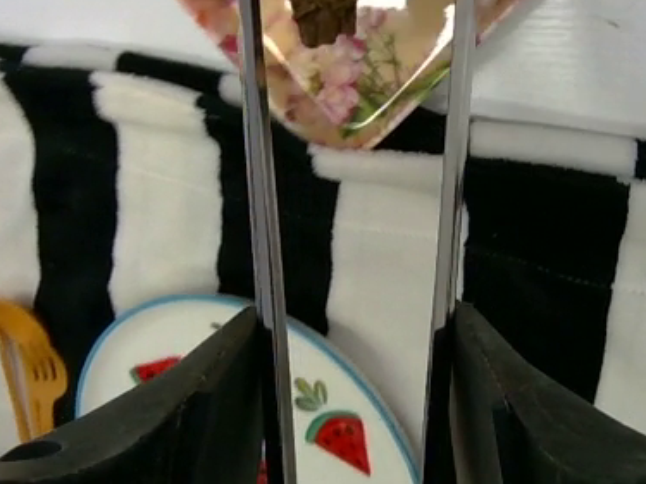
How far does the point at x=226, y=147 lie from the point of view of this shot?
Somewhere near 30.2 cm.

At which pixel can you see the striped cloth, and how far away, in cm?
x=174, y=183, 32.4 cm

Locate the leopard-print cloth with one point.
I can't answer that: there isn't a leopard-print cloth in the photo.

